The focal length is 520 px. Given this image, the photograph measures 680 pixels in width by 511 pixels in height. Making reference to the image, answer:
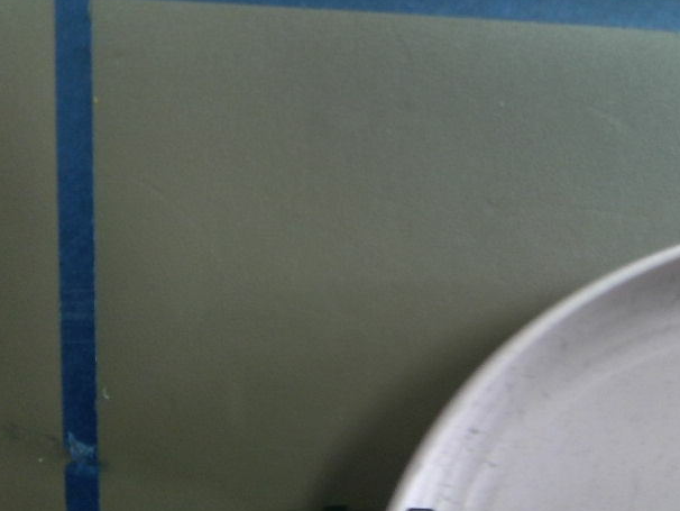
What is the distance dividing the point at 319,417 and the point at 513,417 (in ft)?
0.19

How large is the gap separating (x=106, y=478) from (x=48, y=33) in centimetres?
12.9

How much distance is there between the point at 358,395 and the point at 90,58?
0.406ft

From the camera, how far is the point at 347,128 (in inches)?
5.98

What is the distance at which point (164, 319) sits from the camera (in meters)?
0.15

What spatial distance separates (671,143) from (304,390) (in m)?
0.14

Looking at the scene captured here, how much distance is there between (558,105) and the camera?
156 millimetres

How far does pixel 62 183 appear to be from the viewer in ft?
0.48

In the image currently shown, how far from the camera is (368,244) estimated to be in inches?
6.13

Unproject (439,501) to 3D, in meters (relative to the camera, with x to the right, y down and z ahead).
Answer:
(0.030, 0.074, 0.156)

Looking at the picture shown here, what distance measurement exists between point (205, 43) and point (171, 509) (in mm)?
138

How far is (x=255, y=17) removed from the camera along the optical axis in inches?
5.79

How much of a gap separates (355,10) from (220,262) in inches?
3.22

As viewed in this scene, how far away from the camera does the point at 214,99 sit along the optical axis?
148mm

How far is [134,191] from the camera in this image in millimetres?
149

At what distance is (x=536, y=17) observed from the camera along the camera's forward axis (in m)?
0.15

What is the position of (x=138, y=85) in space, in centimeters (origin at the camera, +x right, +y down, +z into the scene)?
(-5.6, -4.7, 14.6)

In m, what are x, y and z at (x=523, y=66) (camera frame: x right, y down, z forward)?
(0.054, -0.056, 0.154)
